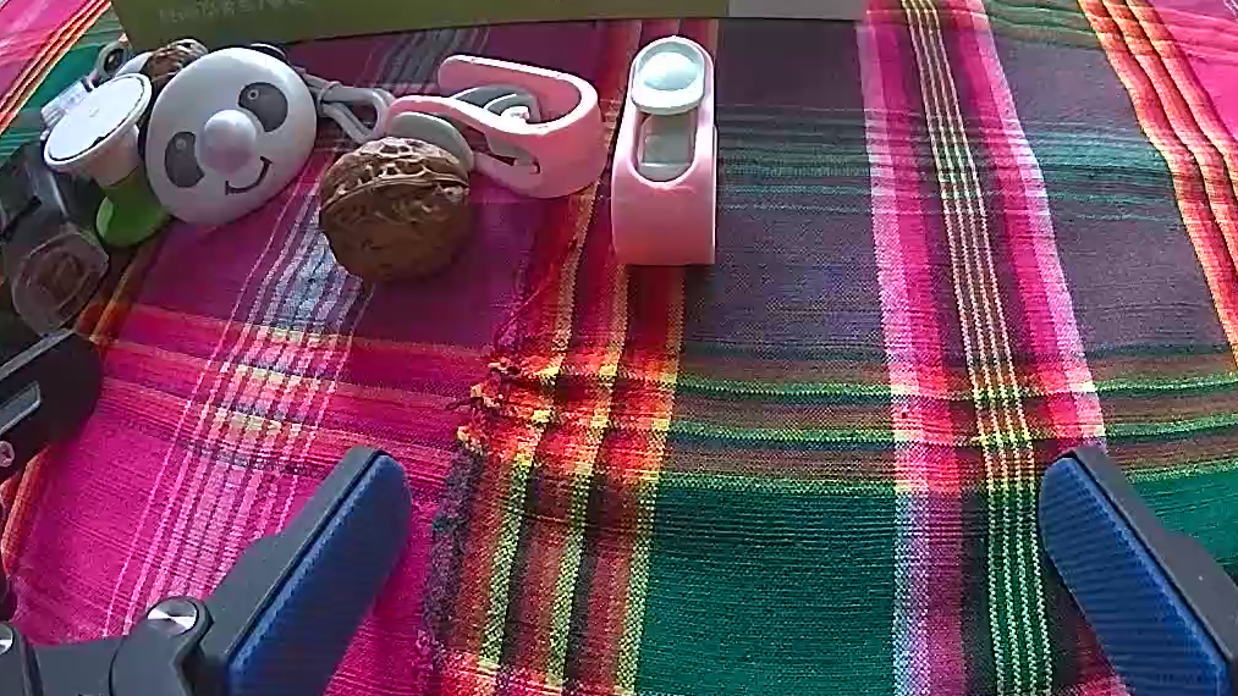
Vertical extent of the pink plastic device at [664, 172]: 0.022 meters.
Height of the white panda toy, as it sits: 0.027 meters.
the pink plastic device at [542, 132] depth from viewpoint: 0.143 meters.
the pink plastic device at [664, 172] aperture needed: 0.018 meters.
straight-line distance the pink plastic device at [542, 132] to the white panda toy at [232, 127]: 0.075 meters.
